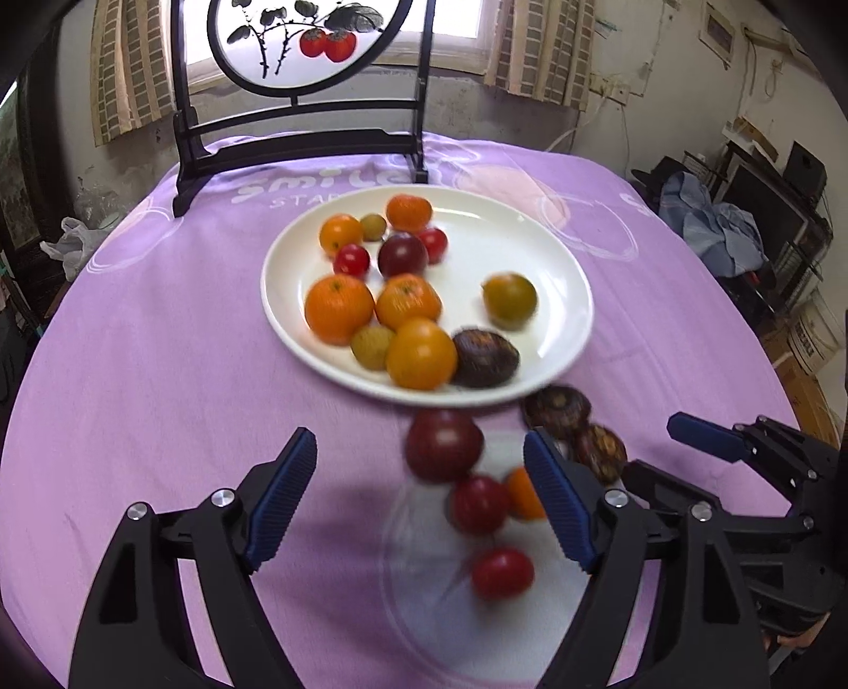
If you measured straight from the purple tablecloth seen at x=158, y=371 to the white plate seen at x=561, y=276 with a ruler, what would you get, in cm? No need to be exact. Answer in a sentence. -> The white plate seen at x=561, y=276 lies at a distance from the purple tablecloth seen at x=158, y=371 of about 34 cm.
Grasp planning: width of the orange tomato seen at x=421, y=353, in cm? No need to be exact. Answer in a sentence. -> The true width of the orange tomato seen at x=421, y=353 is 4 cm.
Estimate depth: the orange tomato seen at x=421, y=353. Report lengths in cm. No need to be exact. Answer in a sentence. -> Along the camera's viewing axis, the orange tomato seen at x=421, y=353 is 16 cm out.
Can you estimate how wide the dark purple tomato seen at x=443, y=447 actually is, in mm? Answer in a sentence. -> Edge to edge, the dark purple tomato seen at x=443, y=447 spans 39 mm.
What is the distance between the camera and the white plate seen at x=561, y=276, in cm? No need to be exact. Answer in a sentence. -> The camera is separated from the white plate seen at x=561, y=276 by 26 cm.
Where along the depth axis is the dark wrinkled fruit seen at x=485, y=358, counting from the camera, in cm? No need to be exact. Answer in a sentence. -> From the lens, the dark wrinkled fruit seen at x=485, y=358 is about 18 cm away.
